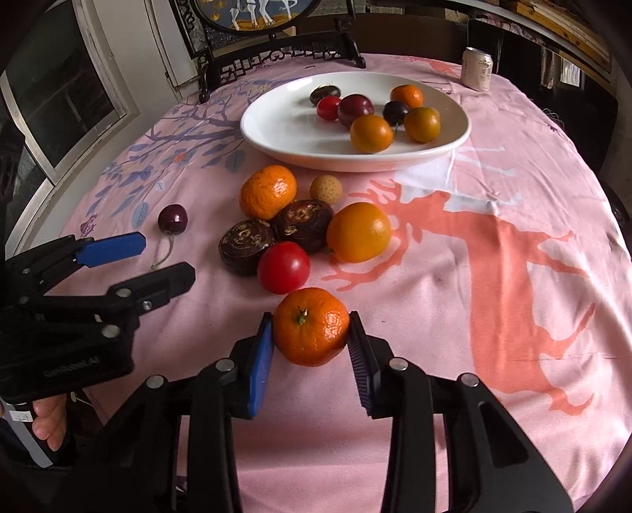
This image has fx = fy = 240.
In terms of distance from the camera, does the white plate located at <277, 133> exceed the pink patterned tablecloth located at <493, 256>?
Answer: Yes
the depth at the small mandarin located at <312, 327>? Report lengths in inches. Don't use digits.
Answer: Four inches
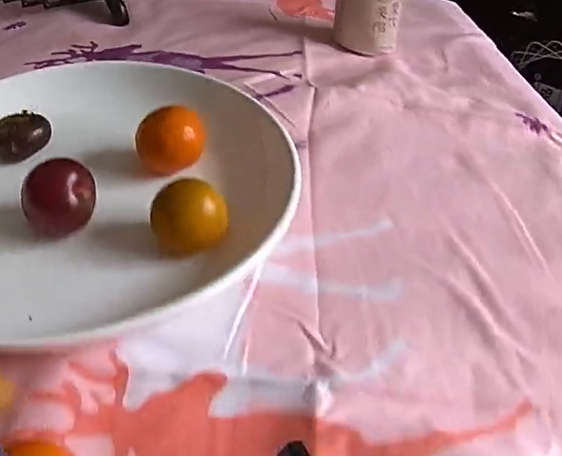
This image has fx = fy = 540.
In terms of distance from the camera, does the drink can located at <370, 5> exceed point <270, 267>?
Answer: Yes
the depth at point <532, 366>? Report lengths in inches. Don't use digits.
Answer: Nine inches
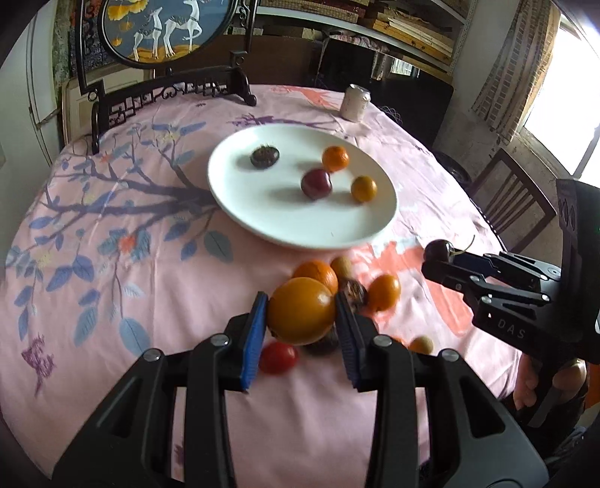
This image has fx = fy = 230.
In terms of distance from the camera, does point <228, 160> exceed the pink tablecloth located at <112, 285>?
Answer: Yes
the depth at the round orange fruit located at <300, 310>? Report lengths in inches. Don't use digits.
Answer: Four inches
